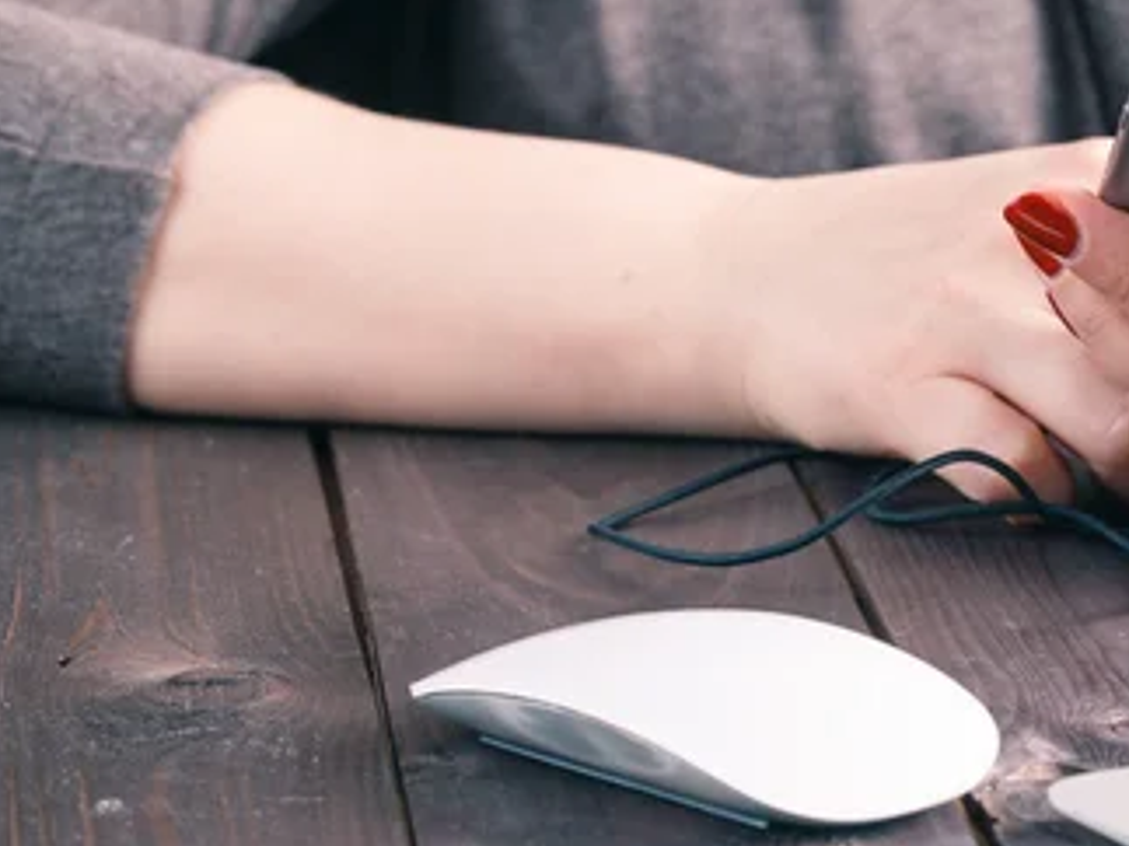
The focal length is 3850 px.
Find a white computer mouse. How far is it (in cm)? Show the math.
Location: (732, 714)
Edges: (410, 686), (997, 742)
Apparent size = √((997 − 410)² + (742 − 686)²) = 590 px
True size ≈ 10.9 cm
Distance = focal length × true size ÷ apparent size = 3850 × 10.9 ÷ 590 = 71.1 cm
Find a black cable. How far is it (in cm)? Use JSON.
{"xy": [1046, 512], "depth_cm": 86.2}
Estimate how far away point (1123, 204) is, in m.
0.81
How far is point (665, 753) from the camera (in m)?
0.70
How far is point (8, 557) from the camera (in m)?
0.85
